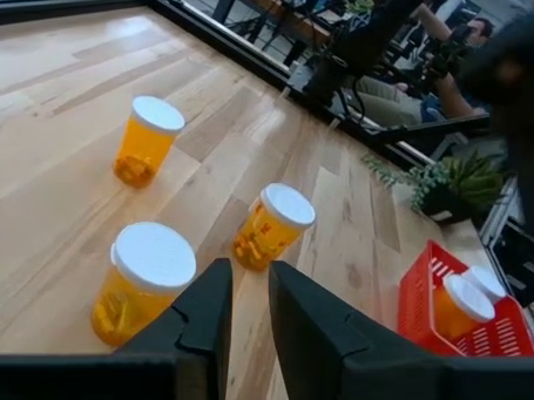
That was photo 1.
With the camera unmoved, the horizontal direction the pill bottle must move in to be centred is right.
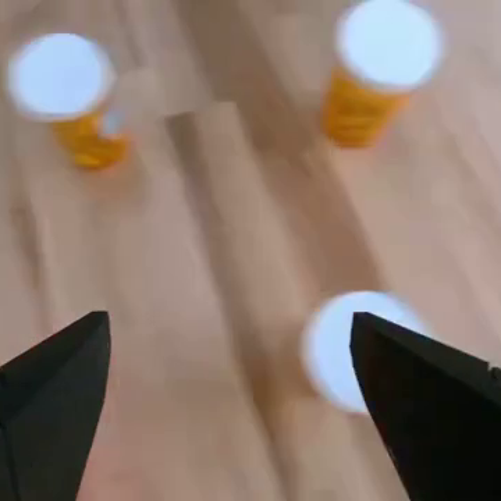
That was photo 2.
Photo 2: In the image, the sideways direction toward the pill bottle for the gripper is left.
